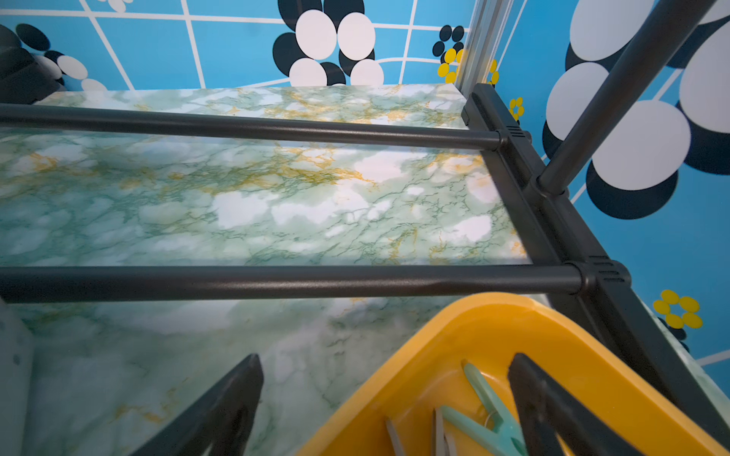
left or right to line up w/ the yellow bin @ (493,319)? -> right
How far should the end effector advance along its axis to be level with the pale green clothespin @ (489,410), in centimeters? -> 2.4
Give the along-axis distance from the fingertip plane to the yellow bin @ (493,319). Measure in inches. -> 1.4
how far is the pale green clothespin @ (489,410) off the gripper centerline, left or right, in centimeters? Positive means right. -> +5.8
